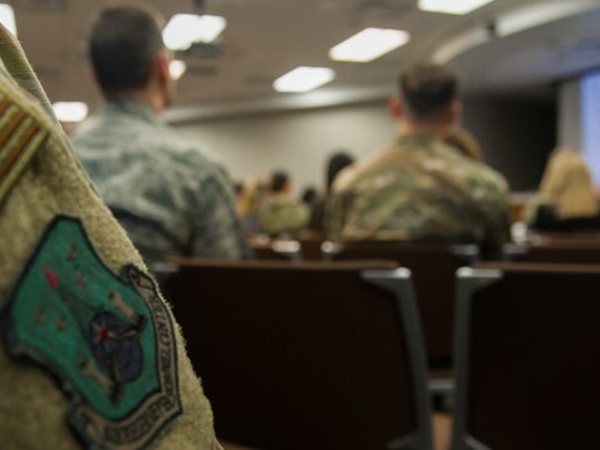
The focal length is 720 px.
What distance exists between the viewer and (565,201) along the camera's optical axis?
182 inches

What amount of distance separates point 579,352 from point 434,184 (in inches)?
51.9

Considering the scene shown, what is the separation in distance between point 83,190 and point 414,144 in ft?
7.19

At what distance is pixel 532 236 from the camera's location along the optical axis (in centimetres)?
395

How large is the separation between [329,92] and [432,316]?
11644mm

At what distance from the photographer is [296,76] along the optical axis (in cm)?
1168

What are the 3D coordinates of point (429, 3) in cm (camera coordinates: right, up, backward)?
(142, 244, -794)

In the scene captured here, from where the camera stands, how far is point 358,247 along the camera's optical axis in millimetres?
1924

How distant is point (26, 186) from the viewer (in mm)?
280

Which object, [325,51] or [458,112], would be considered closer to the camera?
[458,112]

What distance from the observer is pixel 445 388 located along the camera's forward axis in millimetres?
1699

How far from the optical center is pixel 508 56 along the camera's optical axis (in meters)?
9.70

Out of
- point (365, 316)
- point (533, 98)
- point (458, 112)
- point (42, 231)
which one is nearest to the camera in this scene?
point (42, 231)

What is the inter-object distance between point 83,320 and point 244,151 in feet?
47.5

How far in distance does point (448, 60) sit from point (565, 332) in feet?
31.1

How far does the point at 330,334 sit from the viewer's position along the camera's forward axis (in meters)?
1.10

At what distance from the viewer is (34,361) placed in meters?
0.26

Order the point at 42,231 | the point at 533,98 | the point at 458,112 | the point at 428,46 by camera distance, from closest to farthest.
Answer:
1. the point at 42,231
2. the point at 458,112
3. the point at 428,46
4. the point at 533,98

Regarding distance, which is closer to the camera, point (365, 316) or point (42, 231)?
point (42, 231)

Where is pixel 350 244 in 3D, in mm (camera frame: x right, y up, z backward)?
(141, -56, -2011)

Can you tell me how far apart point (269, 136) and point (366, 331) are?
1365 cm

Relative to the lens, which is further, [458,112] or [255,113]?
[255,113]

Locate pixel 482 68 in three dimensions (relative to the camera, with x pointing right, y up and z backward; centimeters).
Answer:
(263, 224, -1037)
